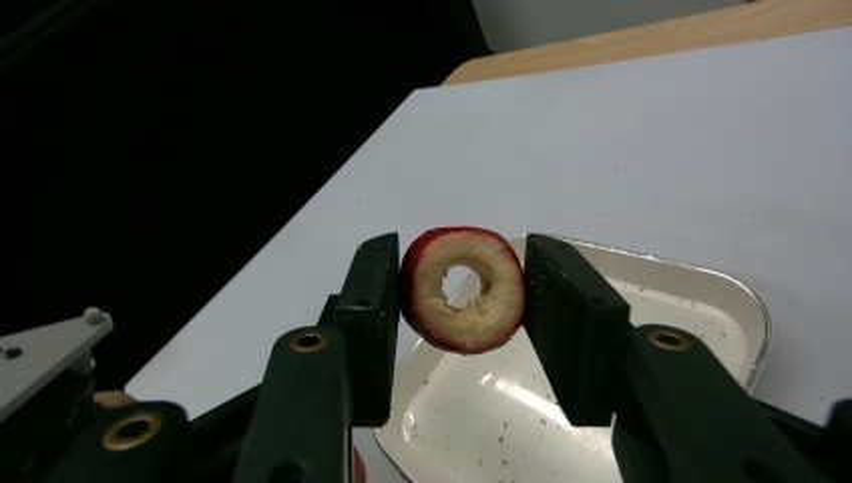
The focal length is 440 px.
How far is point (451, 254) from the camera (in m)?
0.083
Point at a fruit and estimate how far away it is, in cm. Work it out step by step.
Pixel: (471, 329)
Endpoints: (462, 226), (462, 353)
Size in the image = 353 − 226 = 127 px
Physical size ≈ 2.4 cm
Depth = focal length × physical size / size in the image = 440 × 2.4 / 127 = 8.3 cm
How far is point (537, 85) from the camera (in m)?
0.432
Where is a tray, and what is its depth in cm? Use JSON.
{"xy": [477, 427], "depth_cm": 21.7}
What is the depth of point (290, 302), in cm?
40.5
